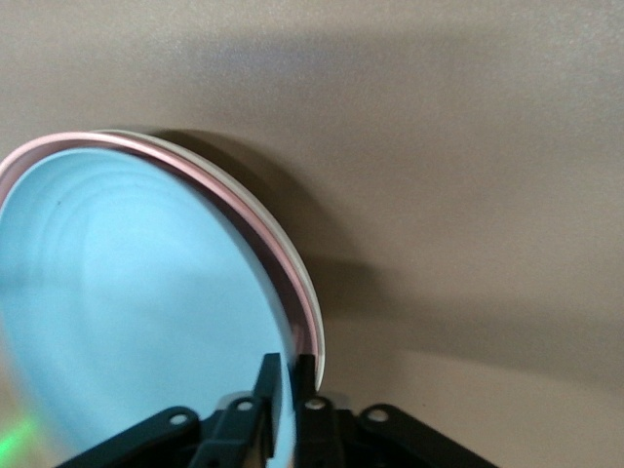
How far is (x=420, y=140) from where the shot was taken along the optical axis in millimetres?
153

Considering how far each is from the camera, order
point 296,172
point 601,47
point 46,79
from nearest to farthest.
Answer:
point 601,47 → point 296,172 → point 46,79

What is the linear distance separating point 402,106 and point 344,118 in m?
0.024

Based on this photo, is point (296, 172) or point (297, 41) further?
point (296, 172)

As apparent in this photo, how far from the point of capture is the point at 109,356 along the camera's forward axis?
0.216m

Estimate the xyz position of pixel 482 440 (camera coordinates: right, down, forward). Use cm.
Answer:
(9.2, 11.3, 20.6)

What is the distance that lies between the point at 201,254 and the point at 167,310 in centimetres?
4.4

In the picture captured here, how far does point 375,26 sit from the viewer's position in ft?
0.463

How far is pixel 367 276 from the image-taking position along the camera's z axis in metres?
0.186

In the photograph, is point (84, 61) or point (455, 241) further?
point (84, 61)

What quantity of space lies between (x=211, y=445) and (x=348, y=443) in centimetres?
3.8

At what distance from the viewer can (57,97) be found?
0.203 m

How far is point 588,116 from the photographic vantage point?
0.130 meters

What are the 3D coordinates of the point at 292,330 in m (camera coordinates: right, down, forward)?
(-0.009, 0.039, 0.158)

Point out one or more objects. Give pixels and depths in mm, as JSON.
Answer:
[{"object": "light blue plate", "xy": [128, 312], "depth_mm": 202}]

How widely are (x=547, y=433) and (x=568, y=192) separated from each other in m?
0.128

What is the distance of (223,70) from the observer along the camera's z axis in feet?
0.545

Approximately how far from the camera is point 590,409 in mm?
177
